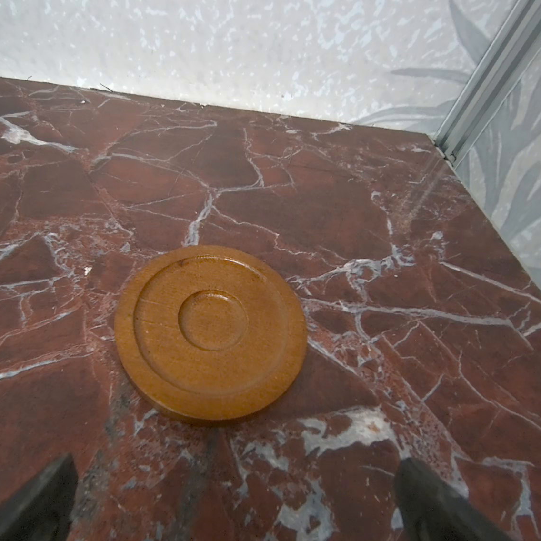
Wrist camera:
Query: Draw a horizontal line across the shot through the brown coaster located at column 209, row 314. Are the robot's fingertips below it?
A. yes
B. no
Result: A
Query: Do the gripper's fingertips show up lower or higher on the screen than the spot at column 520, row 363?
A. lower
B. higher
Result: A
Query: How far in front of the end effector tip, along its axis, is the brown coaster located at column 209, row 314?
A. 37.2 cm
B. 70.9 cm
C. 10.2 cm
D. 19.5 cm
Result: C
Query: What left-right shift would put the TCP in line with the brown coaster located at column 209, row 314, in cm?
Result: left 1.0 cm
